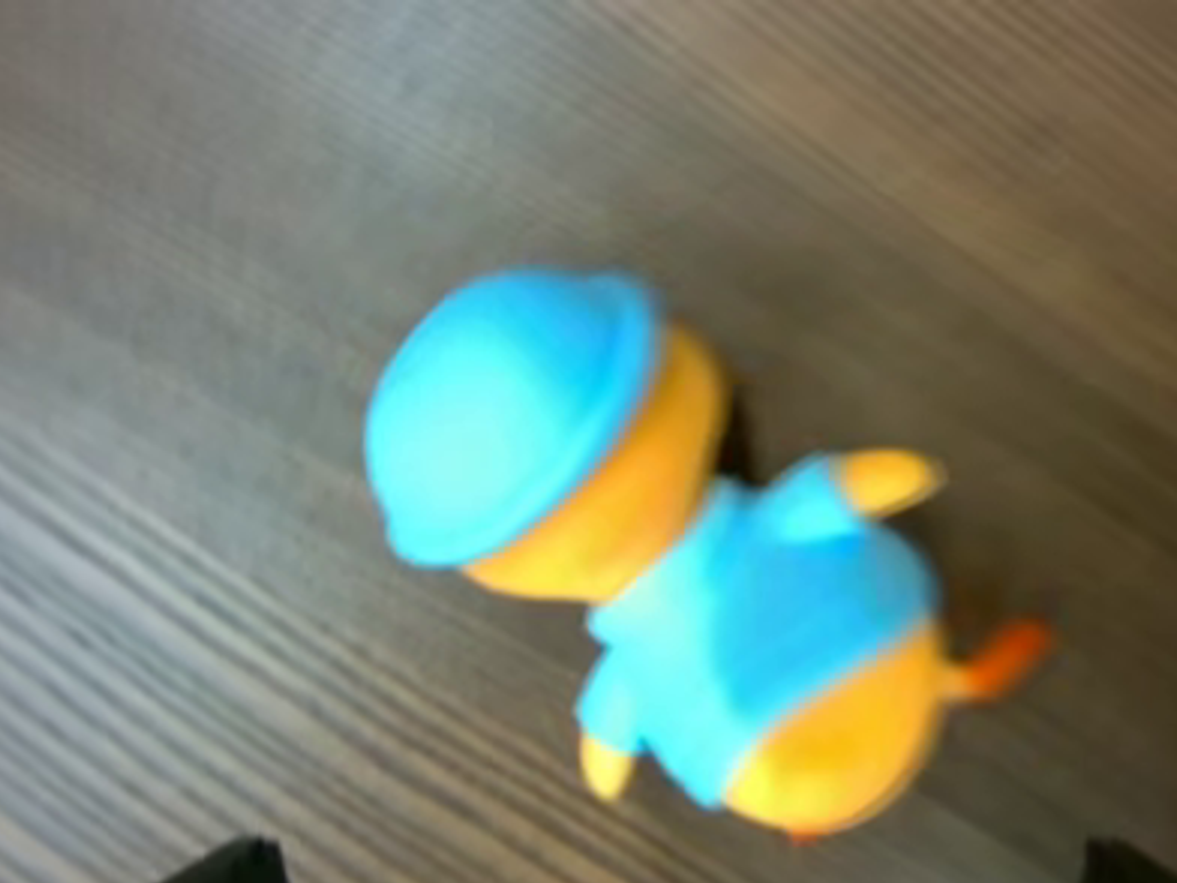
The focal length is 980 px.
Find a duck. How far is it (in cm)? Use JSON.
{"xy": [776, 680], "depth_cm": 14.0}
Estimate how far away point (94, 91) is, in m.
0.171
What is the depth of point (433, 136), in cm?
17.0
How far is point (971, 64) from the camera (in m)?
0.162
